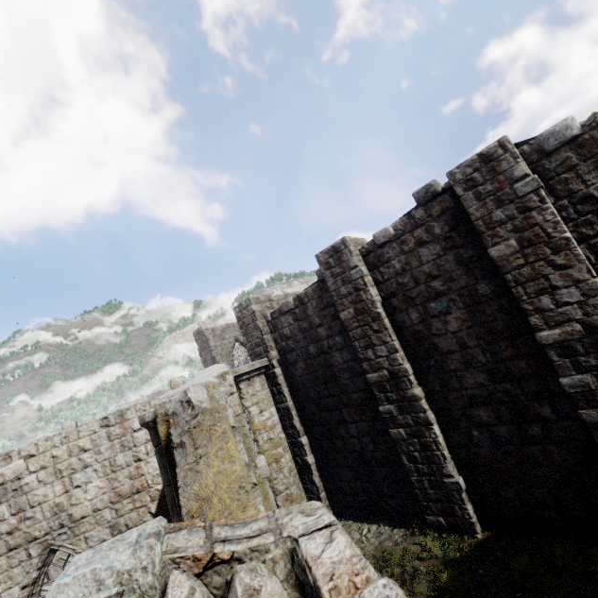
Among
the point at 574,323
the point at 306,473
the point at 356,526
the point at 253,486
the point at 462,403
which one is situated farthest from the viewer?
the point at 306,473

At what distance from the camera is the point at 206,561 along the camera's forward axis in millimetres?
1469

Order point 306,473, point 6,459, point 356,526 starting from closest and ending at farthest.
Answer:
point 6,459 < point 356,526 < point 306,473

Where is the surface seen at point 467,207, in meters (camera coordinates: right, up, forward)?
(3.82, 2.08, 6.88)

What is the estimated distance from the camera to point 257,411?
1059cm

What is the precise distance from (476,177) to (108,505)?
41.8ft

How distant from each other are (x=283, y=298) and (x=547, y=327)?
16139mm

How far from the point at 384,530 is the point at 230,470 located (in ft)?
28.5

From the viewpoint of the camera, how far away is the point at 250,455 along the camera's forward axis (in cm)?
496

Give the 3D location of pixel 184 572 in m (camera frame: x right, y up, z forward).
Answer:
(-0.53, -1.28, 1.41)

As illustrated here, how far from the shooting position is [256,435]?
33.9ft

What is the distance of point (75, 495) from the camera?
8.34m

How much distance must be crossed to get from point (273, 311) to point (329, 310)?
8.88 feet

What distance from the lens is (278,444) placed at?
10.5 metres

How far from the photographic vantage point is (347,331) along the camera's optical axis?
9.74 metres

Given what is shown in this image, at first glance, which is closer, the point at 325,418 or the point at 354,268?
the point at 354,268

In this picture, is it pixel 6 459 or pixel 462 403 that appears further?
pixel 6 459

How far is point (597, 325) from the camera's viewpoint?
5.70 metres

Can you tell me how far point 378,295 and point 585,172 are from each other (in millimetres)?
4973

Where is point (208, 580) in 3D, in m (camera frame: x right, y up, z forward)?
(-0.44, -1.36, 1.46)

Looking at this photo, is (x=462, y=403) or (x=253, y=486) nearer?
(x=253, y=486)

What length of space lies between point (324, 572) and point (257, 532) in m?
0.50

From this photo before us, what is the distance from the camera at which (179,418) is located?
3.53 metres
